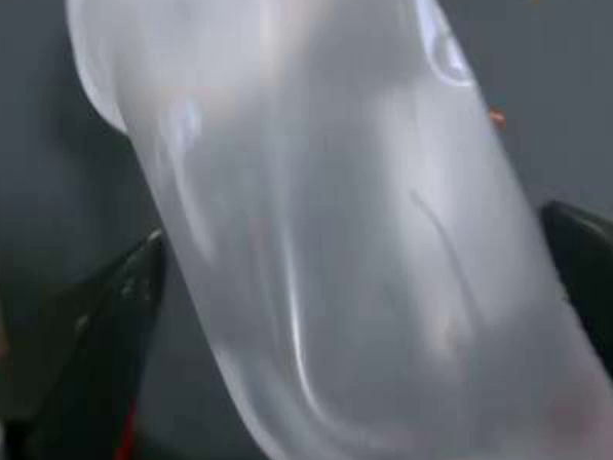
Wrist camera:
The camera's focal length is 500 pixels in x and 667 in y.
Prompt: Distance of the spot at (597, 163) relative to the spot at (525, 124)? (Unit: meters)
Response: 0.028 m

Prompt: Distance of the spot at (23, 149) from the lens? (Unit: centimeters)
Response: 17.0 cm

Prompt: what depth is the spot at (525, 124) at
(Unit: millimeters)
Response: 183 mm

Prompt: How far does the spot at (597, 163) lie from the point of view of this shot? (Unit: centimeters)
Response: 18.2 cm

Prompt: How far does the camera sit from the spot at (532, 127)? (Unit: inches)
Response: 7.2 in

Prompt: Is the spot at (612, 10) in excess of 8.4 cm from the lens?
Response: Yep

